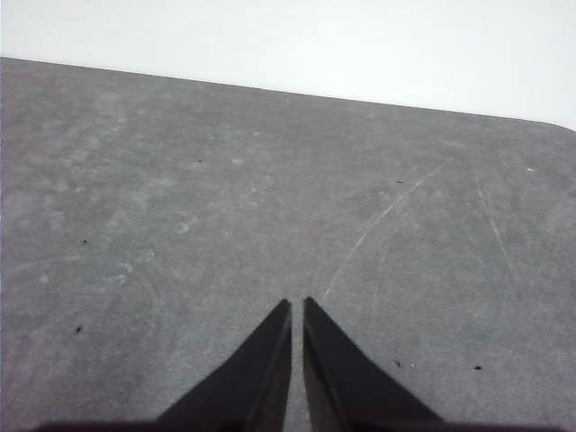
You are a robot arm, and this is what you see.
Which has the larger distance to the camera, the spot at column 420, row 151 or the spot at column 343, row 302? Answer: the spot at column 420, row 151
What's the range from the camera to the spot at column 144, row 331, in cm? Answer: about 25.2cm
Determine the distance from the spot at column 376, row 23 to the spot at column 144, row 331. Answer in cm. Answer: about 54.9cm
So how far away from us is the spot at column 376, row 23 in this picture, in cm? Answer: about 60.9cm
Is the spot at column 484, row 400 farther from the camera than the spot at column 232, row 19, or is it the other way around? Answer: the spot at column 232, row 19
If I'm looking through this camera, how far away is the spot at column 208, row 328, in cm? Answer: about 26.1cm
